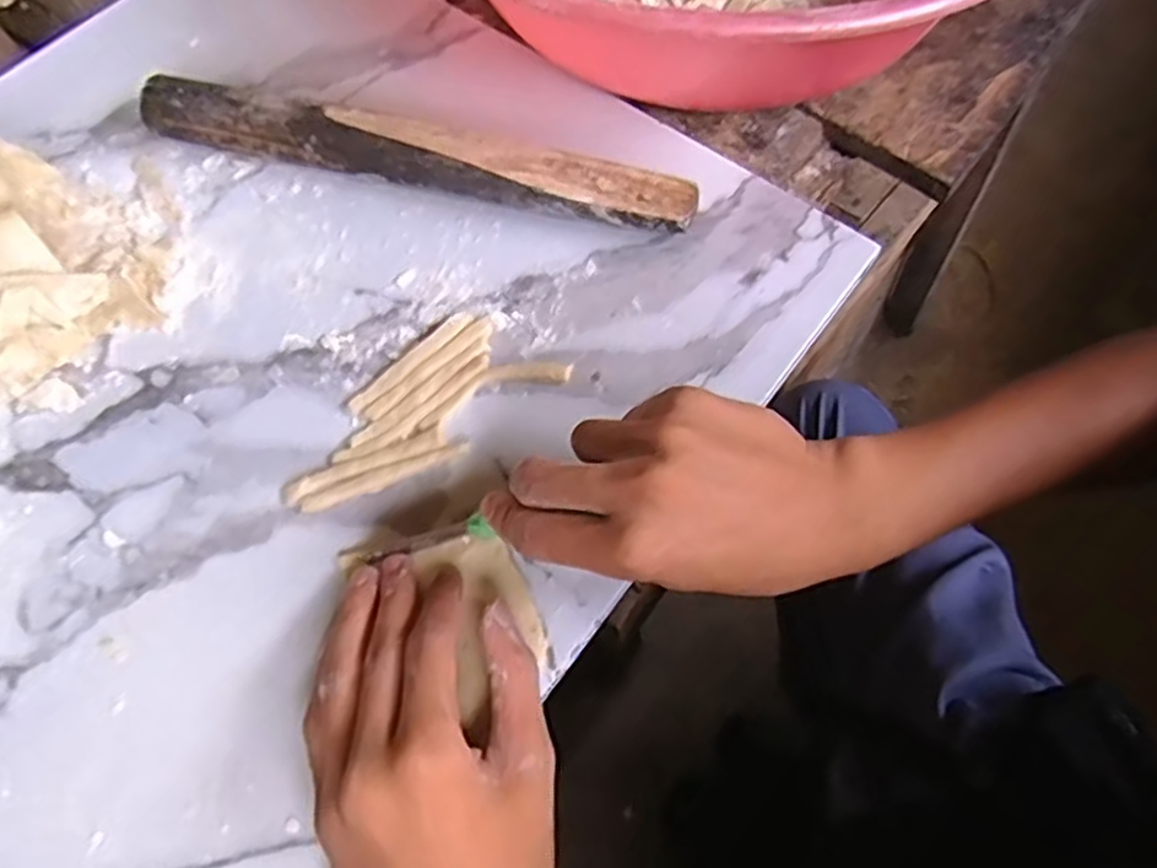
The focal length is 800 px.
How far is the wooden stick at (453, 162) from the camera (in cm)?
43.6
